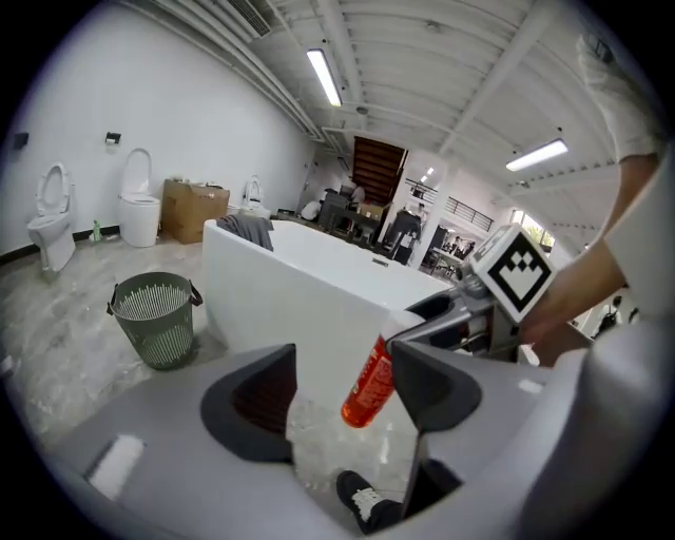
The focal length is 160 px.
Comparing how far the red bottle at (369, 385) and the point at (469, 194) are from the camera, the farther is the point at (469, 194).
The photo places the point at (236, 225) at a depth of 64 centimeters.
When the tub wall at (307, 295) and the point at (340, 233) are compared by camera distance, the farther is the point at (340, 233).
Between the point at (207, 331) and the point at (354, 328), the one that comes first in depth is the point at (354, 328).
From the viewpoint of this photo, the point at (430, 217) is 292 centimeters away.
Measured from the camera, the point at (421, 257) is 312 centimeters away.
